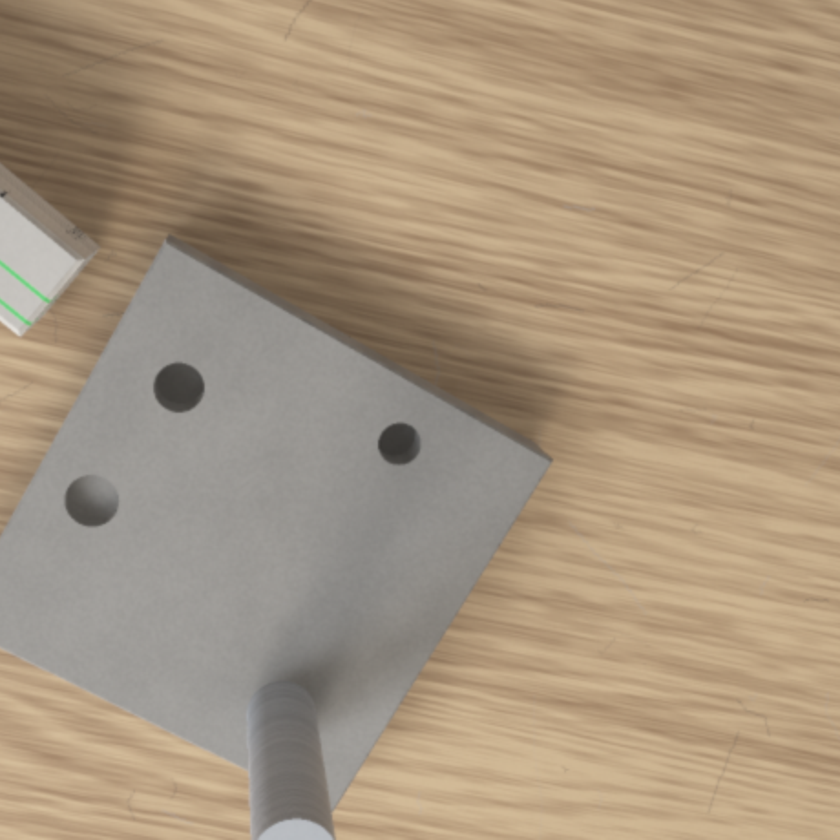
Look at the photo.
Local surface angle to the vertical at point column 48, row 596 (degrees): 90
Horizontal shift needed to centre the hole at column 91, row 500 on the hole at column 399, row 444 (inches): 2.1
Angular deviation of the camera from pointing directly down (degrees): 15
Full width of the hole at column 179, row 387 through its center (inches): 0.3
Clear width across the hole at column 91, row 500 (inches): 0.4
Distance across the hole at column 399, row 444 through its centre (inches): 0.3
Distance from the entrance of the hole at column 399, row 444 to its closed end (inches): 0.3
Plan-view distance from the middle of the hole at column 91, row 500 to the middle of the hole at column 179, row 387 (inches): 1.0
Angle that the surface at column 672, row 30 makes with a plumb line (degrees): 90
